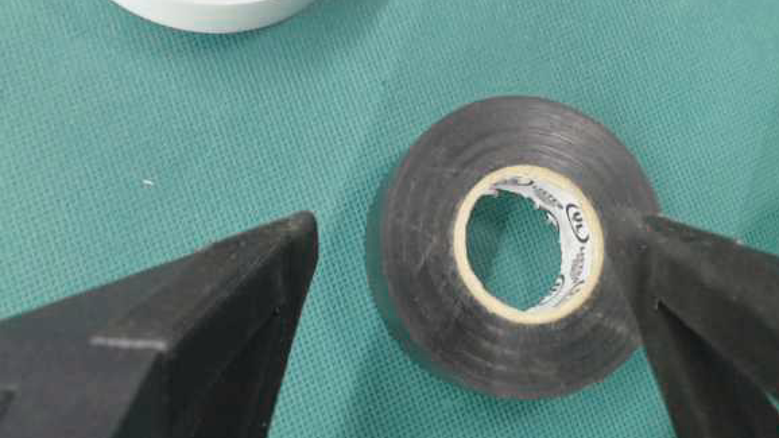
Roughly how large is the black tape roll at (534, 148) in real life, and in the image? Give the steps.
Physical size ≈ 6.9 cm
Opposite edges: (489, 393), (529, 98)
Size in the image = sqrt((529 - 489)^2 + (393 - 98)^2) = 298 px
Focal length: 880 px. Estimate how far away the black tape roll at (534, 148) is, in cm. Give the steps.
Distance from the camera = focal length * physical size / size in the image = 880 * 6.9 / 298 = 20.4 cm
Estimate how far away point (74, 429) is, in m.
0.078
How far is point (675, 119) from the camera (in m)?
0.238
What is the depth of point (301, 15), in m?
0.216
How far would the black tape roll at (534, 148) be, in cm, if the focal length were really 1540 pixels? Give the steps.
Distance from the camera = focal length * physical size / size in the image = 1540 * 6.9 / 298 = 35.7 cm
